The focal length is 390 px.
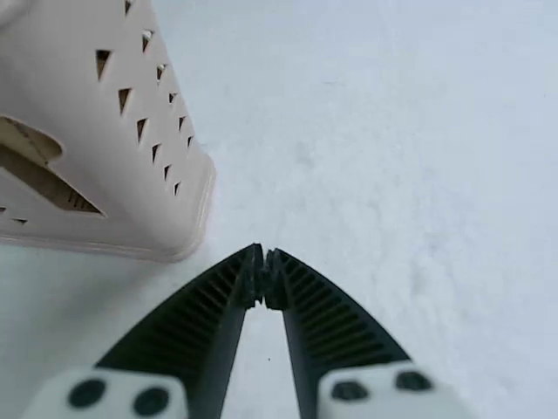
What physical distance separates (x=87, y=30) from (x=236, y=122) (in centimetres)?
15.5

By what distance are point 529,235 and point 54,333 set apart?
26.5 centimetres

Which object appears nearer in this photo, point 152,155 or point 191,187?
point 152,155

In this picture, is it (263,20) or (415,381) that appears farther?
(263,20)

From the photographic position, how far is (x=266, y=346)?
0.201m

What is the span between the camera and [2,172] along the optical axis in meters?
0.149

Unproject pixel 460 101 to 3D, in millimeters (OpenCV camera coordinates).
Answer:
(116, -73, 266)

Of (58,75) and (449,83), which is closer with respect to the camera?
(58,75)

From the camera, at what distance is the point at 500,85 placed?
27.0cm

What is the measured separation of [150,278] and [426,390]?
17.8 centimetres

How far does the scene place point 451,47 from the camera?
0.287 meters

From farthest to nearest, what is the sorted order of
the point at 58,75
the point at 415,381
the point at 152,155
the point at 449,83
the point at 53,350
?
the point at 449,83 → the point at 53,350 → the point at 152,155 → the point at 58,75 → the point at 415,381

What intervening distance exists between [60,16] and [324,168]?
17.0cm

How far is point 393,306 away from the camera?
0.683ft

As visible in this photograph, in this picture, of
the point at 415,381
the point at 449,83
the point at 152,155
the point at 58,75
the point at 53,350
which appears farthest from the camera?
the point at 449,83

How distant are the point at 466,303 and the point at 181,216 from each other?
0.514ft

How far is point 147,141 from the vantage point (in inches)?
6.29

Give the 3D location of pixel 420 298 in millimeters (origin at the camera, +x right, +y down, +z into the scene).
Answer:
(70, 47, 210)

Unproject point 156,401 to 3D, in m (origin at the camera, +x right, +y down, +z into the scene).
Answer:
(-0.024, 0.035, 0.072)

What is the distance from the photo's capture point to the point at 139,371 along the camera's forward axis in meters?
0.080

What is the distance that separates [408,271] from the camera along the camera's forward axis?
8.50 inches

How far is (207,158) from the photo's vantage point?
0.815ft

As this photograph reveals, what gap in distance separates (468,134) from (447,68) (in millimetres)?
58
